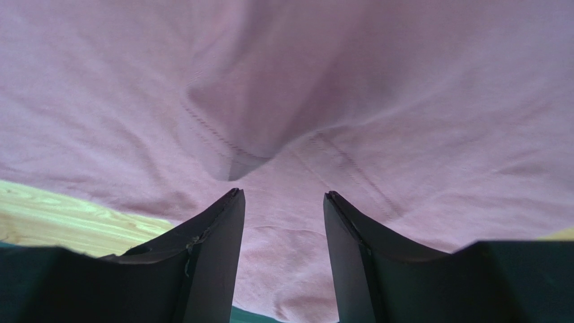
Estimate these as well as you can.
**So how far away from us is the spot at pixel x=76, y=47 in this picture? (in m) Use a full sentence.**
The distance from the camera to the spot at pixel x=76, y=47 is 0.135 meters.

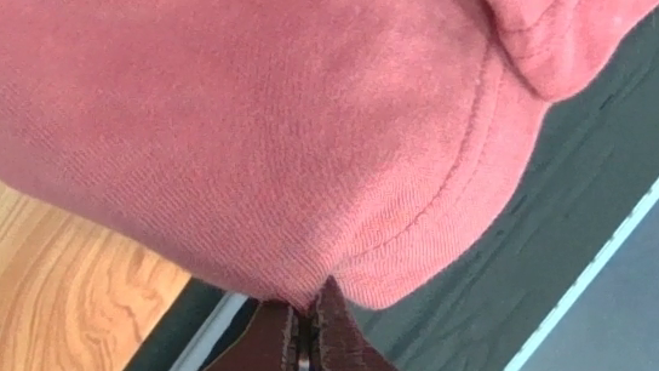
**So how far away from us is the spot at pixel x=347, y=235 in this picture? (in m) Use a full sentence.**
The distance from the camera to the spot at pixel x=347, y=235 is 0.139 meters.

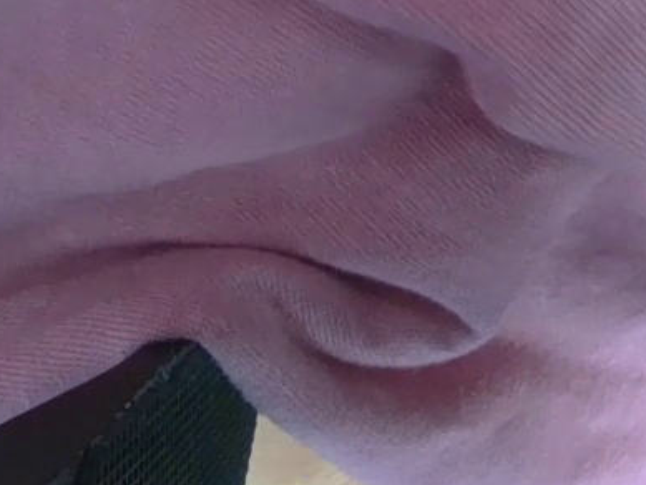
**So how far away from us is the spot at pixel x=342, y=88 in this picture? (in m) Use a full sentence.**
The distance from the camera to the spot at pixel x=342, y=88 is 0.125 meters.

